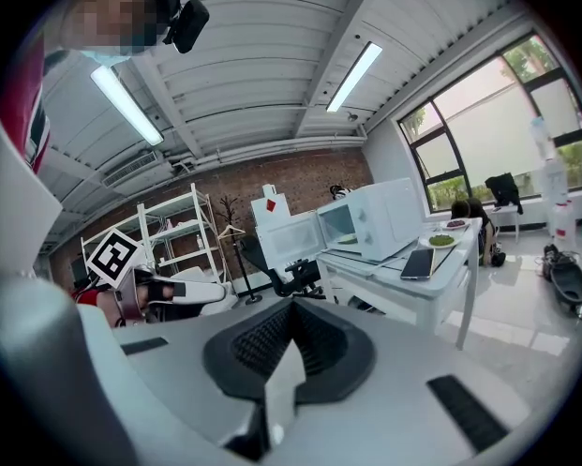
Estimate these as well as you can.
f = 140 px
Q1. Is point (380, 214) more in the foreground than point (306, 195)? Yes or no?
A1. Yes.

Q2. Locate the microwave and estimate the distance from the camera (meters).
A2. (387, 216), 0.37 m

